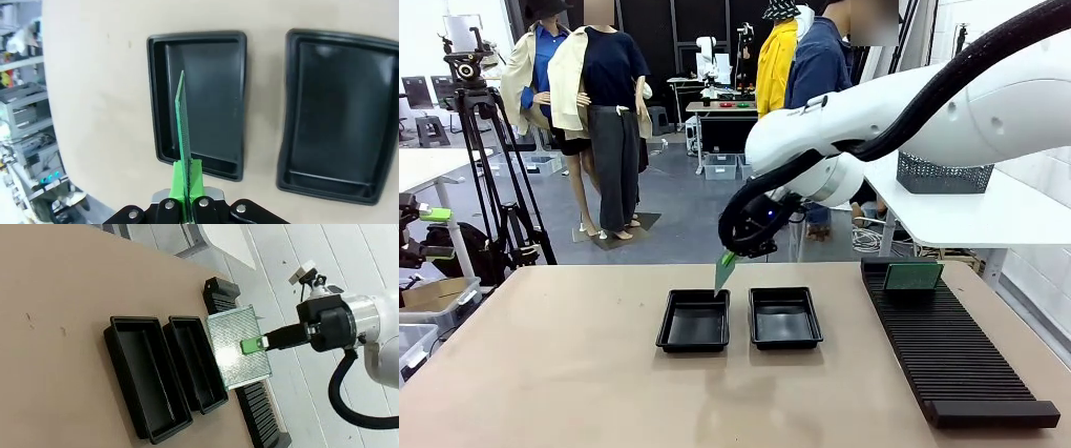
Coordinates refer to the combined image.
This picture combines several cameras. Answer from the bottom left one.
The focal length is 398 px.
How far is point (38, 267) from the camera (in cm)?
46.9
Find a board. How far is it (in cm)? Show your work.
Position in the image: (235, 342)
Endpoints: (228, 311), (248, 384)
Span in the image = sqrt((248 - 228)^2 + (384 - 311)^2) = 76 px
Physical span: about 11.6 cm
Depth = focal length * physical span / span in the image = 398 * 11.6 / 76 = 60.7 cm
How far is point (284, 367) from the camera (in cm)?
216.5
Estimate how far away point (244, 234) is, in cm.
220.5
